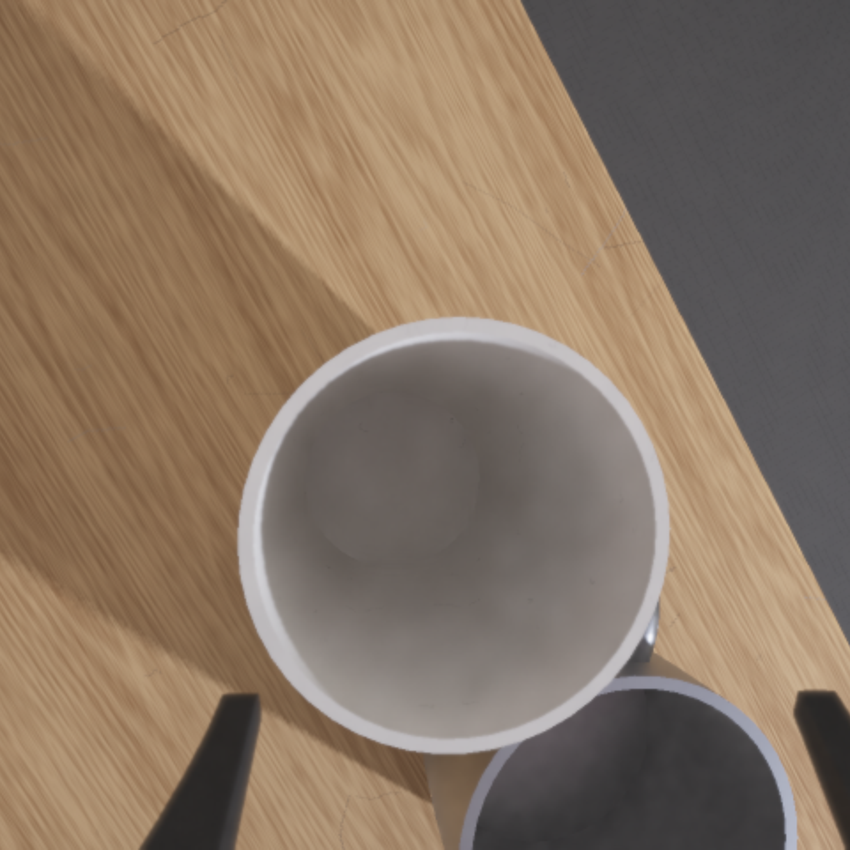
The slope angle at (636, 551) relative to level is 89 degrees.
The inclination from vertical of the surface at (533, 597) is 6 degrees.
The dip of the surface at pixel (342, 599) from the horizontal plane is 82 degrees.
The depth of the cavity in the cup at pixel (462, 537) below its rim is 5 inches.
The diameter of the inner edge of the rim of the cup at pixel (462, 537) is 3 inches.
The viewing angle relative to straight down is 9 degrees.
